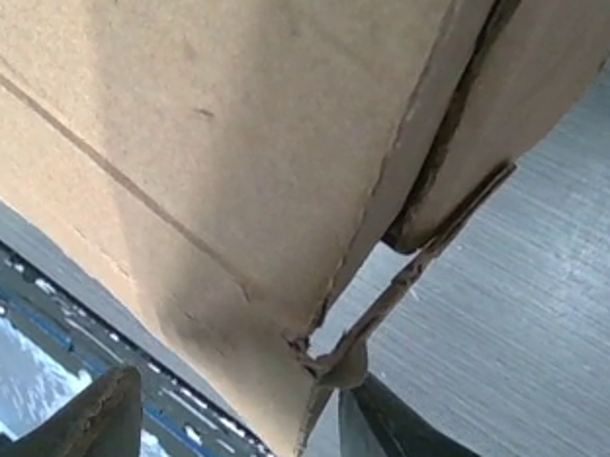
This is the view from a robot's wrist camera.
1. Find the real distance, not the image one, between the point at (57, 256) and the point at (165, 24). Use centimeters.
33.9 centimeters
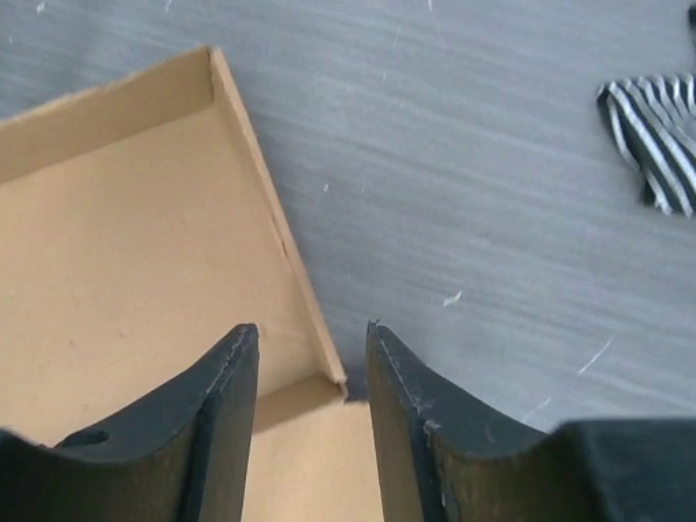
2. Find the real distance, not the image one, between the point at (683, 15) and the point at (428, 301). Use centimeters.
25.1 centimeters
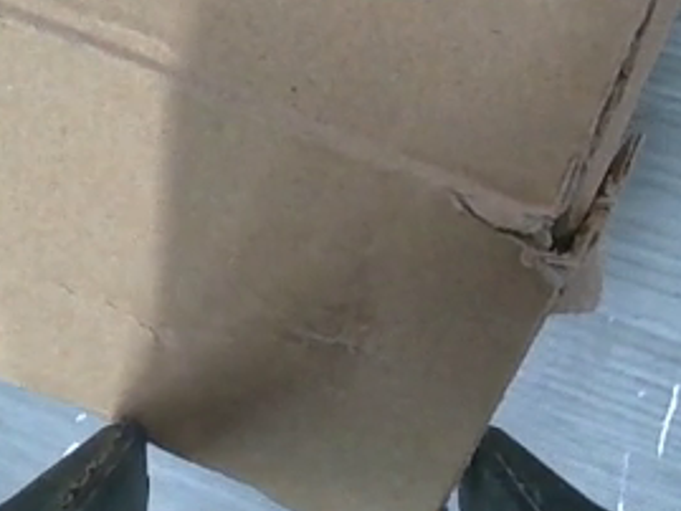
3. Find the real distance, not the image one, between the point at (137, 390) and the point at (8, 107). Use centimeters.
4.3 centimeters
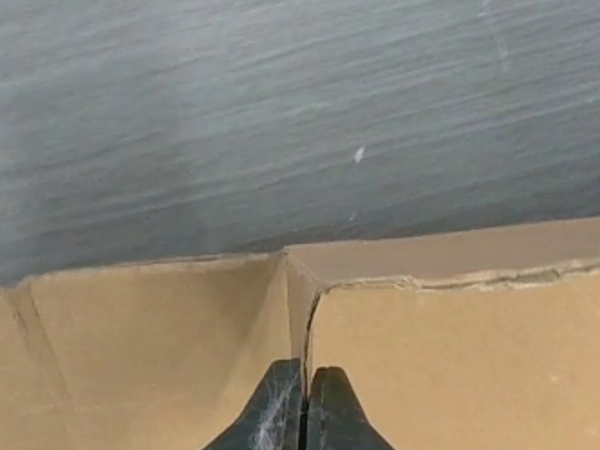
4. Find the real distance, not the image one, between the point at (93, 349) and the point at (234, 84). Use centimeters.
14.5 centimeters
